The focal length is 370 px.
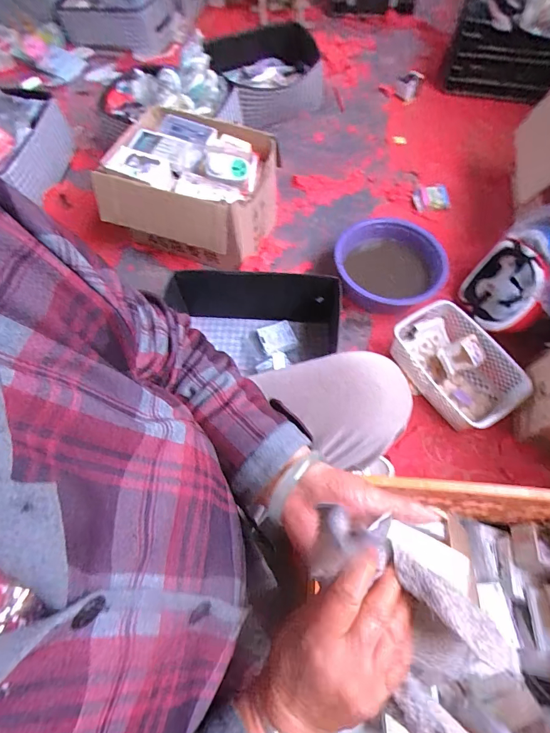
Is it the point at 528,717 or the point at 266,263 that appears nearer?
the point at 528,717

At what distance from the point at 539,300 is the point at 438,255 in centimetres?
32.0

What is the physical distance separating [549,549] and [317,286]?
0.673 meters

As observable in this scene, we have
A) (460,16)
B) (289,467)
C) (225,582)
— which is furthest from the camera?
(460,16)

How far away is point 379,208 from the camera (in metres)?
1.275

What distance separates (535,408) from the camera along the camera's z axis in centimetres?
79.9

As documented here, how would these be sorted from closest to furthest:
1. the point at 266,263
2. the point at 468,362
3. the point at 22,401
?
1. the point at 22,401
2. the point at 468,362
3. the point at 266,263

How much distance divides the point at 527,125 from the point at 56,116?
5.058ft

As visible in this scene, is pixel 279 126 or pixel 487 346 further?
pixel 279 126

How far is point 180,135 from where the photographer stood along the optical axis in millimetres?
1046

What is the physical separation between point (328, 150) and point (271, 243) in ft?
1.781

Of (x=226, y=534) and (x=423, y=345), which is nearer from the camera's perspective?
(x=226, y=534)

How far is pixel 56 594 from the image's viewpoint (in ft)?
0.550

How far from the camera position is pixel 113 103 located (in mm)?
1361

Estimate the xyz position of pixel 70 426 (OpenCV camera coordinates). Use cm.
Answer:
(-11.6, 3.4, 21.2)

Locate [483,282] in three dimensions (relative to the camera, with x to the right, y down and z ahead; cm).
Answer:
(57.4, -23.2, 102.5)

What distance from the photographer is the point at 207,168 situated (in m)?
0.935

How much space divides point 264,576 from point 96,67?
2.224 metres

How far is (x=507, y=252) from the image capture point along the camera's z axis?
3.124ft

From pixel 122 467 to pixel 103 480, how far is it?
0.014 meters

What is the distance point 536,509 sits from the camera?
620 millimetres

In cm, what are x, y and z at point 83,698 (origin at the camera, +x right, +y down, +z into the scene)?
(-9.0, 15.6, 17.6)

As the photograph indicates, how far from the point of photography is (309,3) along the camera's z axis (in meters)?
2.125
